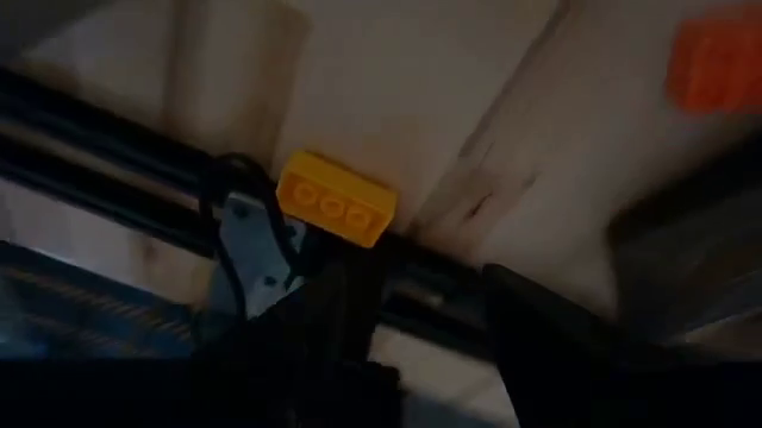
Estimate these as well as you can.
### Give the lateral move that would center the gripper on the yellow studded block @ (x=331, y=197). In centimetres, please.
3.9 centimetres to the left.

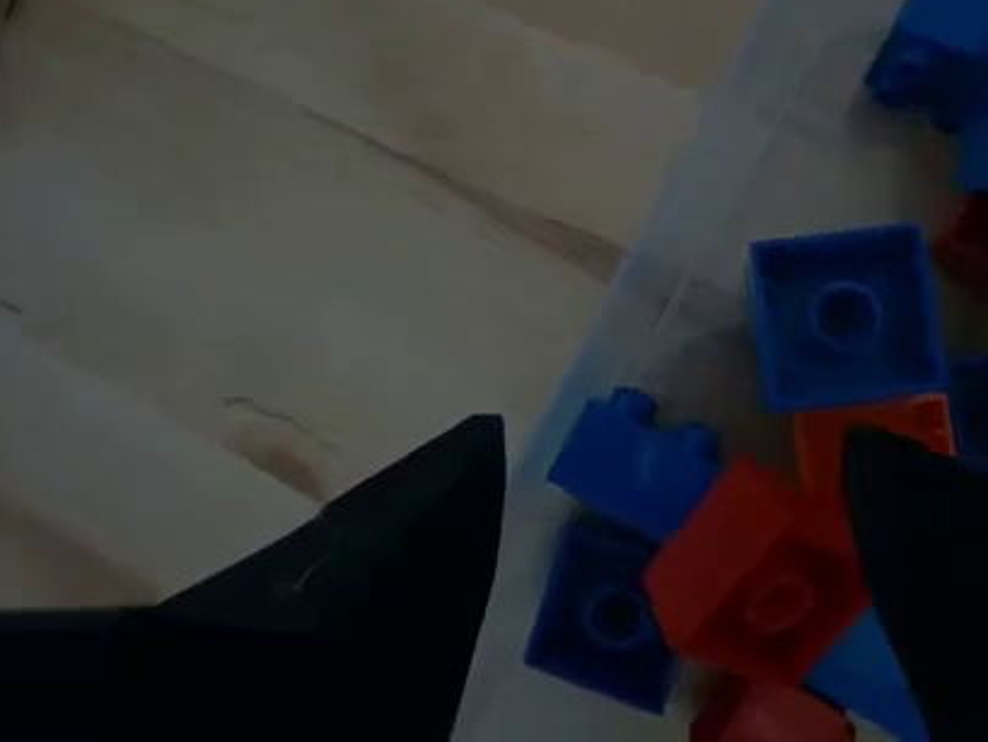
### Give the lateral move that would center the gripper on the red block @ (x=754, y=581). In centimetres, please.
1.5 centimetres to the right.

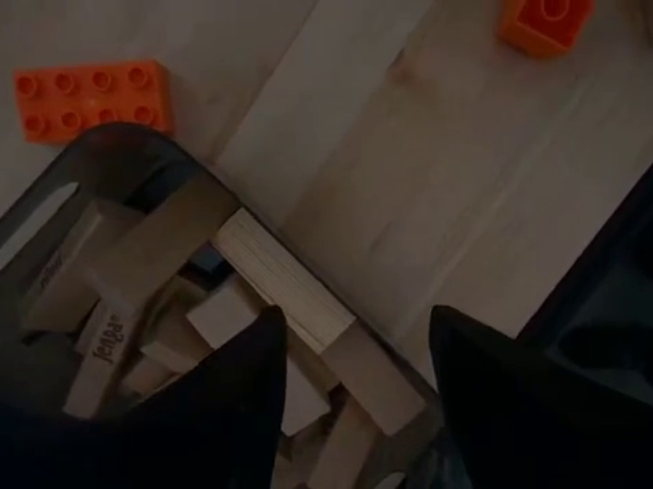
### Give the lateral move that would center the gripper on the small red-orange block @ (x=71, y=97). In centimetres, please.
12.4 centimetres to the left.

